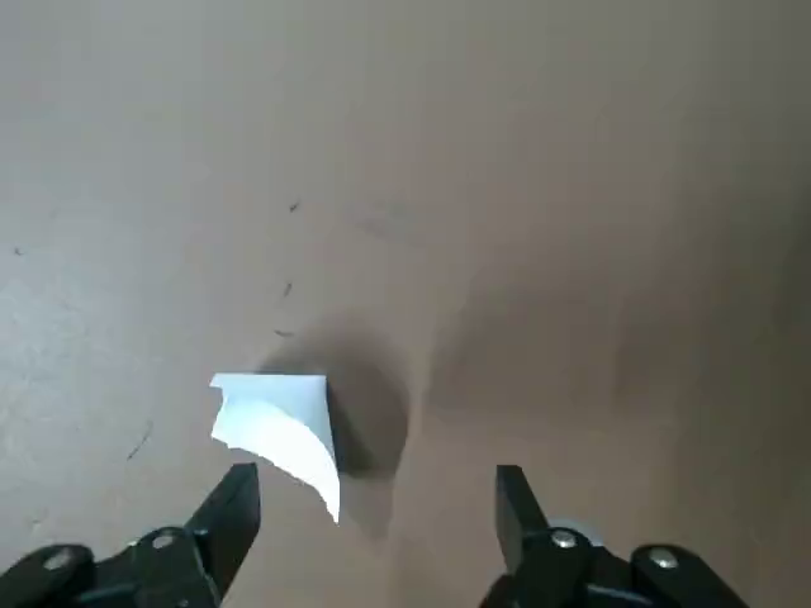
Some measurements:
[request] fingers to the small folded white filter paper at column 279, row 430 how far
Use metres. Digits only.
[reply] 0.063
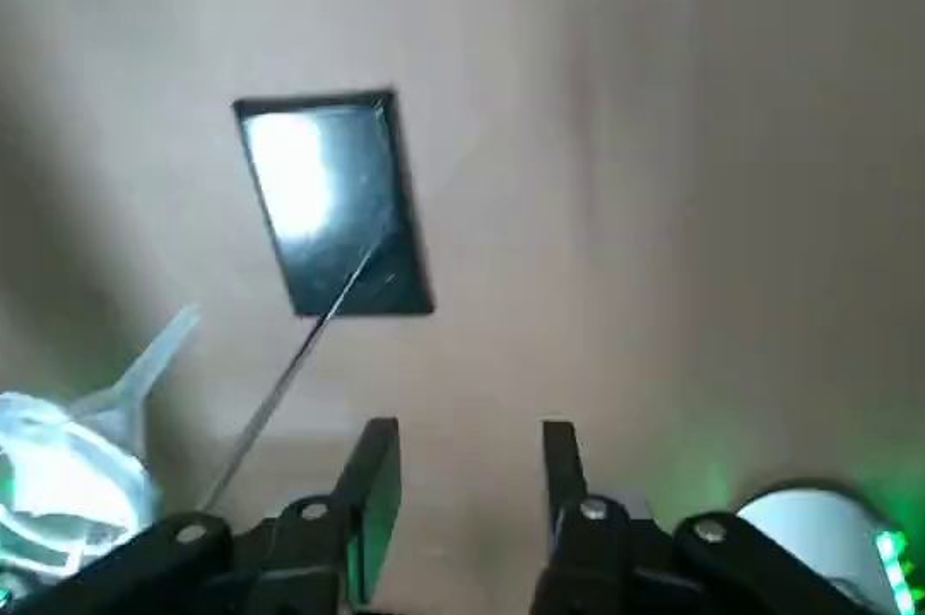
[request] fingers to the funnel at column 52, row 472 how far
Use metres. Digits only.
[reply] 0.186
